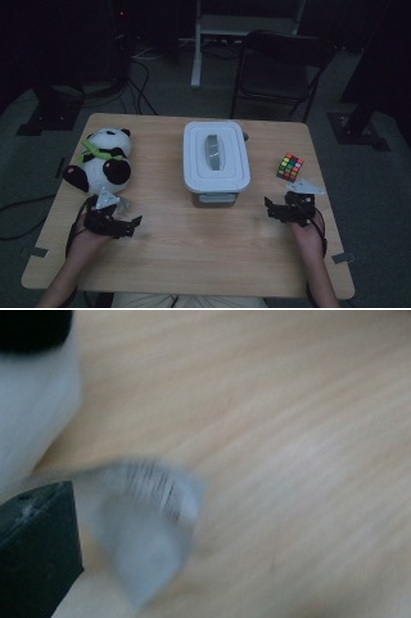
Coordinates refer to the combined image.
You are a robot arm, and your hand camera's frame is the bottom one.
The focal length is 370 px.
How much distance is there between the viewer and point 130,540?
13.8cm

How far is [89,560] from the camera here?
13.4 cm

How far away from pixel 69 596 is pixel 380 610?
4.18 inches

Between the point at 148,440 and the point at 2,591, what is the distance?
0.104m

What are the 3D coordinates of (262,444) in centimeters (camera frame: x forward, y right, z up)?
(16.0, 2.5, 0.8)

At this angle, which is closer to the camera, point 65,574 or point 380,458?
point 65,574

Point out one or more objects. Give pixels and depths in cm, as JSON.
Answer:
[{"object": "white tag", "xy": [142, 524], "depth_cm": 14.1}]

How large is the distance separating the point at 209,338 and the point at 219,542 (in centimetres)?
11.4

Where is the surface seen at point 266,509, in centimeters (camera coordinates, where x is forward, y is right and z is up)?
(14.3, 2.4, -1.8)

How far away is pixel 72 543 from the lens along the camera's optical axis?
89 mm

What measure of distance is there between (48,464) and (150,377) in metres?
0.063

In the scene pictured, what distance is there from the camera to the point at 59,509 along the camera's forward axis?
84 millimetres

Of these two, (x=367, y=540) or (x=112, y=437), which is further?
(x=112, y=437)

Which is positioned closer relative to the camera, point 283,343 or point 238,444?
point 238,444

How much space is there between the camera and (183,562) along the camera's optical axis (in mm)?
132

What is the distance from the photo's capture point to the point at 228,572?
129 mm

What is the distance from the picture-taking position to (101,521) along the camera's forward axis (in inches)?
5.57

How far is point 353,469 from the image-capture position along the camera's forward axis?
151 mm
